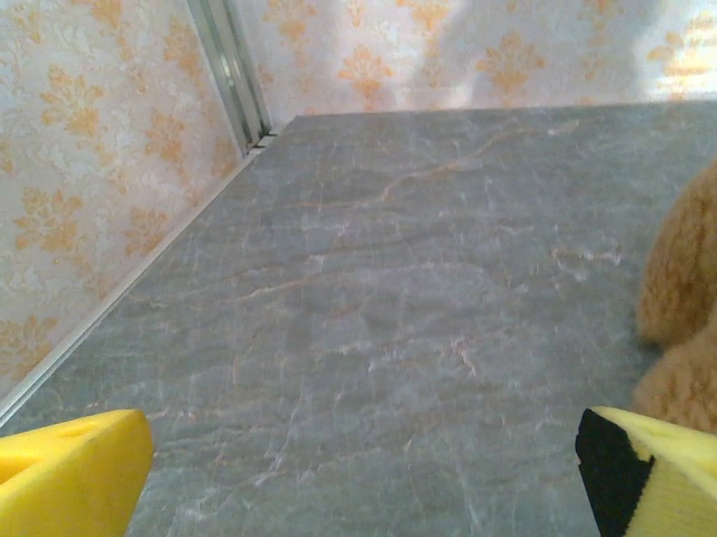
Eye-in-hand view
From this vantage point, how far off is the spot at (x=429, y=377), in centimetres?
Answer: 20.7 centimetres
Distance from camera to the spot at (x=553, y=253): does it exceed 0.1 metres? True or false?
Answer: true
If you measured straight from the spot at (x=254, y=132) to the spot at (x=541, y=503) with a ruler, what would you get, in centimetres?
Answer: 47.6 centimetres
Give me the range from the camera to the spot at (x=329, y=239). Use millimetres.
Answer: 304 millimetres
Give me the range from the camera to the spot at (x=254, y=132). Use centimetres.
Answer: 52.0 centimetres
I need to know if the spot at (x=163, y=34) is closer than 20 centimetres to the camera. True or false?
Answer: false
